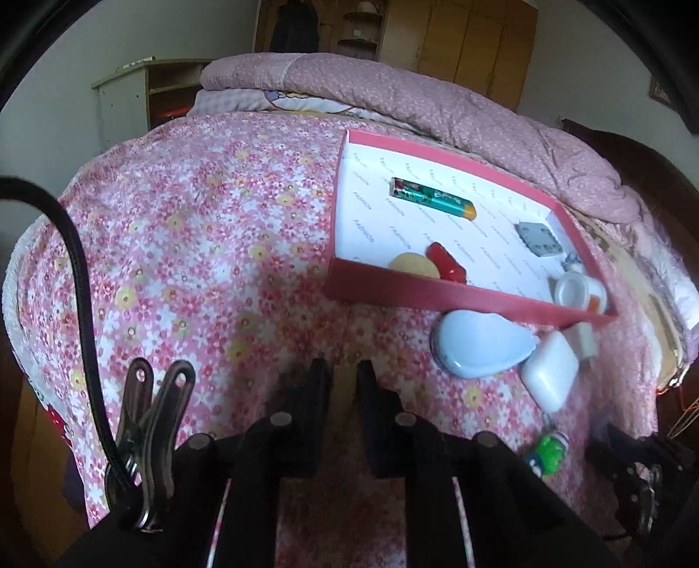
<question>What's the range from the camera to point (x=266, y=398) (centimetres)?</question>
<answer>11.6</answer>
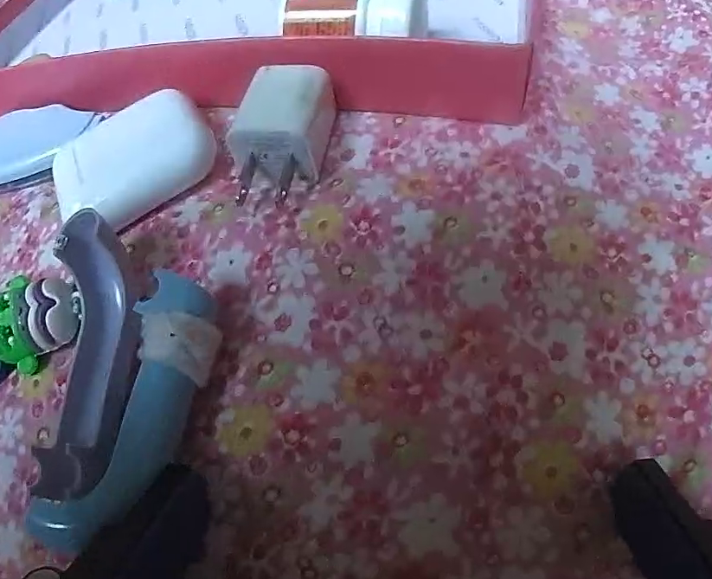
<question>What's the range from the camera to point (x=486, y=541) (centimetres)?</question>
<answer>10.1</answer>
